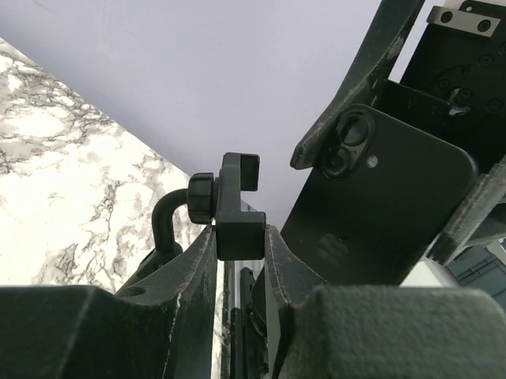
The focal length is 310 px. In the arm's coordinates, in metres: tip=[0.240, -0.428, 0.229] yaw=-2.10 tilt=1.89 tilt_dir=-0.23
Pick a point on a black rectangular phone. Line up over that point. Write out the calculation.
Black rectangular phone: pixel (387, 185)
Where the gripper would land: (241, 232)
Offset right in the image ≈ 0.035 m
Offset up in the image ≈ 0.003 m
Image right, in the arm's axes = (cos(yaw), sin(yaw)) = (cos(-2.10), sin(-2.10)) = (-0.505, -0.863)
Image up, in the arm's axes = (-sin(yaw), cos(yaw)) = (0.863, -0.505)
Move = offset right × image right + offset up × image up = 0.035 × (-0.505, -0.863) + 0.003 × (0.863, -0.505) = (-0.015, -0.032) m
New position = tip + move = (0.240, -0.428) + (-0.015, -0.032) = (0.225, -0.460) m
Length of the move = √((-0.015)² + (-0.032)²) = 0.035 m
Lined up before moving (within 0.02 m)? 0.035 ≥ 0.02, so no
